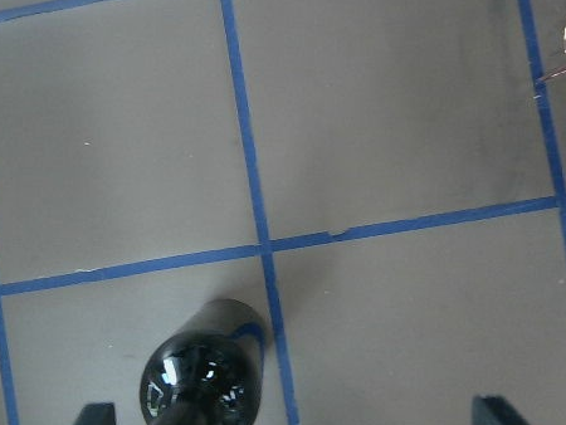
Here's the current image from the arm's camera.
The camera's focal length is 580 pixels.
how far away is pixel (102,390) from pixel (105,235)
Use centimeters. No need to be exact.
13 cm
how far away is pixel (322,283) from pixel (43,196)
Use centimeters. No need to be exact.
25 cm
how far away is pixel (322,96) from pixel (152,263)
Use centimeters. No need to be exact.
20 cm
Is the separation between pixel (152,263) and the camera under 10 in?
no
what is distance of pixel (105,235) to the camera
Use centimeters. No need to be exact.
50 cm
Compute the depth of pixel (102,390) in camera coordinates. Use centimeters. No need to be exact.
50 cm
